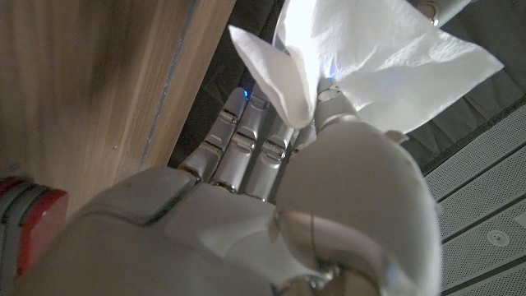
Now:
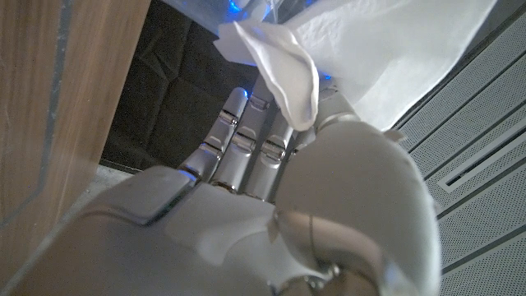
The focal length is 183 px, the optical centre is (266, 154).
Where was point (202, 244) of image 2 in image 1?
moved
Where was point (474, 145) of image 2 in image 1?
out of view
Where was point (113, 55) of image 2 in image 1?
[189, 88]
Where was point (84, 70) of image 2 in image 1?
[171, 103]
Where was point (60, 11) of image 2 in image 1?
[169, 66]
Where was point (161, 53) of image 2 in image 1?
[222, 82]
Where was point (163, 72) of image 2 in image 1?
[221, 98]
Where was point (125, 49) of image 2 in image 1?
[196, 82]
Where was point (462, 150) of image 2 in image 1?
out of view
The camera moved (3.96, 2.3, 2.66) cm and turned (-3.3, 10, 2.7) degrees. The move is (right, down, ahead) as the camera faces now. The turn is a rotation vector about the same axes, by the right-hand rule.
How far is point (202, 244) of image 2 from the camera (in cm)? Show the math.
In image 1: it moved, so can't triangulate
Depth: about 5.5 cm
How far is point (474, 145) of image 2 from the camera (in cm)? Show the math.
In image 1: out of view, so can't triangulate
Depth: about 98.6 cm
